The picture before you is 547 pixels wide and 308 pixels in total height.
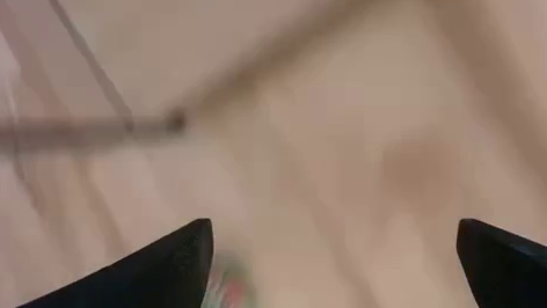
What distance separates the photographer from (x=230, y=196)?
0.252 metres

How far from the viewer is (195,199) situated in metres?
0.257

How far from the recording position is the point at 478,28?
0.215m

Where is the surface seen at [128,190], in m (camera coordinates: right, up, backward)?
(-0.099, -0.025, -0.266)

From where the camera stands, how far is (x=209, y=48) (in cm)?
21.5

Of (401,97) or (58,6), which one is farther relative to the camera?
(58,6)

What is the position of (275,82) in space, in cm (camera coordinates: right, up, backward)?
(0.2, 4.5, -24.1)

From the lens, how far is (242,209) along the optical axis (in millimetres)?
251

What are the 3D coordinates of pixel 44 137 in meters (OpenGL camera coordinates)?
(-0.159, 0.011, -0.276)

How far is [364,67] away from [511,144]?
0.330 ft

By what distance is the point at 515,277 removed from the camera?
7.6 centimetres

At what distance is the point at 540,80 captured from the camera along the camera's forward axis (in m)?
0.210

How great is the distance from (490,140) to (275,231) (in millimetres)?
146

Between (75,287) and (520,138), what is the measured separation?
0.237m

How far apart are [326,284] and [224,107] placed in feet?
0.439

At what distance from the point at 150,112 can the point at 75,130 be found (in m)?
0.056

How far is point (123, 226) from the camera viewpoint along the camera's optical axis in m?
0.268

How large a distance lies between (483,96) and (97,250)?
0.277 m

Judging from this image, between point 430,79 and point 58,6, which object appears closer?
point 430,79

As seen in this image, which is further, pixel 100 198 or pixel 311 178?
pixel 100 198

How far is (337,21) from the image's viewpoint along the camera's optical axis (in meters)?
0.231
